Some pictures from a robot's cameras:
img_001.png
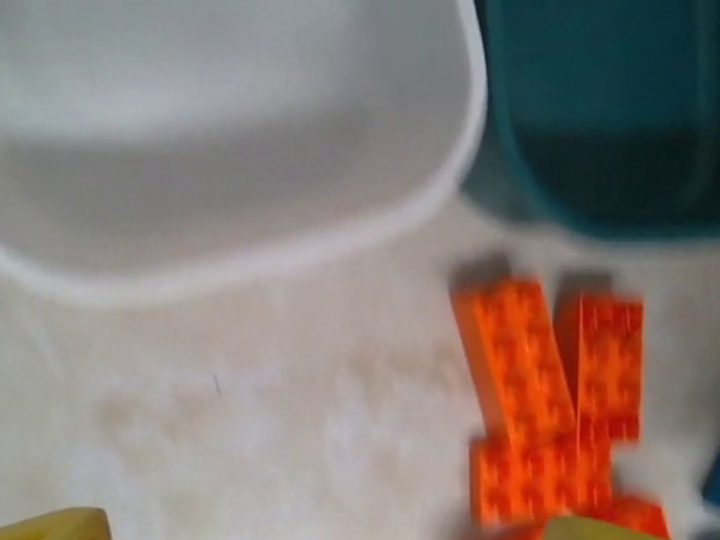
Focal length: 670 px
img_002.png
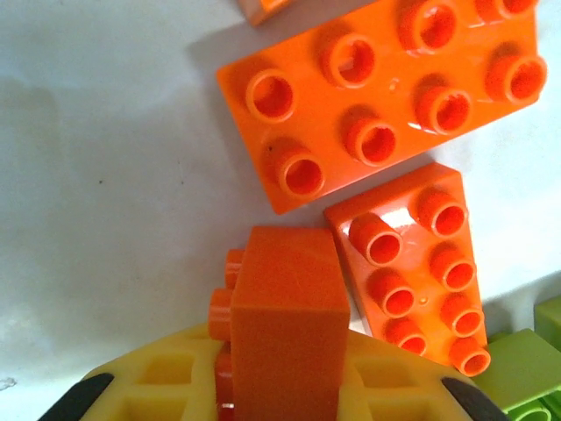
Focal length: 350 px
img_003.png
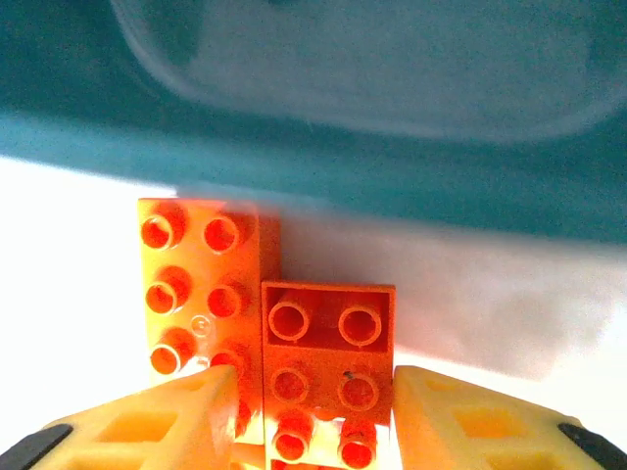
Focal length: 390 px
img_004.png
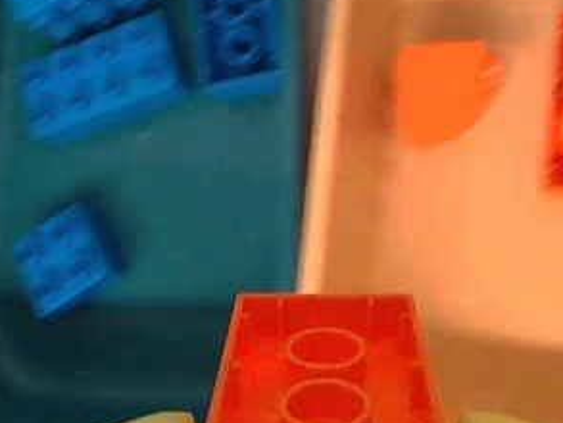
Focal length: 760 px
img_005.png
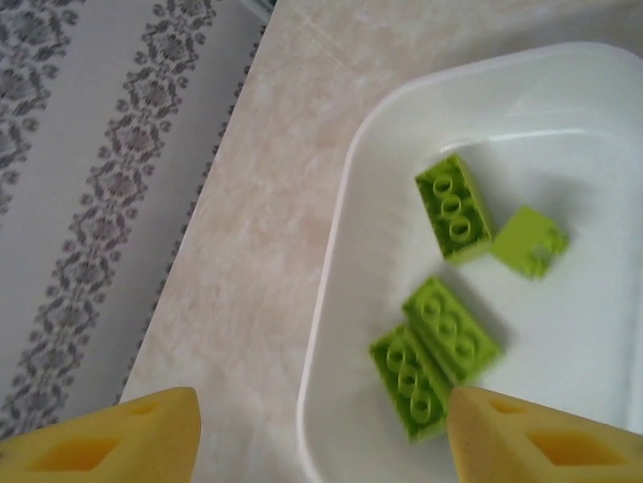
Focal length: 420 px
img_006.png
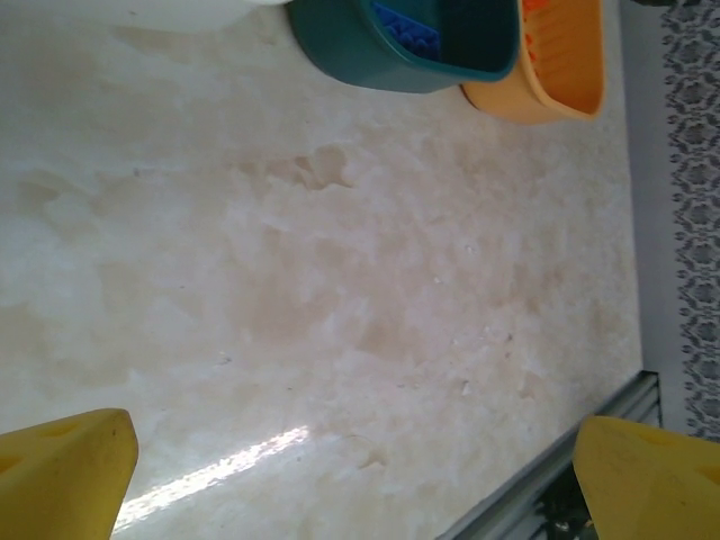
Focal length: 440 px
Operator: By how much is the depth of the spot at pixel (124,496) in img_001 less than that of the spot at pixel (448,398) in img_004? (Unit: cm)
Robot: 3.6 cm
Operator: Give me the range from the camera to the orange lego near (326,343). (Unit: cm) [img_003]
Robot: 9.0 cm
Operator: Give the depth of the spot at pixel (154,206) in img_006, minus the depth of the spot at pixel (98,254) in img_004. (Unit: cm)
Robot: -9.0 cm
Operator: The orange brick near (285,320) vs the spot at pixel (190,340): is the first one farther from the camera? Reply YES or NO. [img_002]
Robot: NO
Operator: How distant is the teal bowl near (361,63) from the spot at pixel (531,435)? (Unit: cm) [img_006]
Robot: 37.7 cm
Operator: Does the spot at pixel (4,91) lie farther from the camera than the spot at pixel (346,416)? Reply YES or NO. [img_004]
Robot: YES
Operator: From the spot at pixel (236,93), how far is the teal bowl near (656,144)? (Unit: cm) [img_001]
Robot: 19.0 cm
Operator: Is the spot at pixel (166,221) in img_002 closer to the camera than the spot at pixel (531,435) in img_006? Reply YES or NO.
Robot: YES
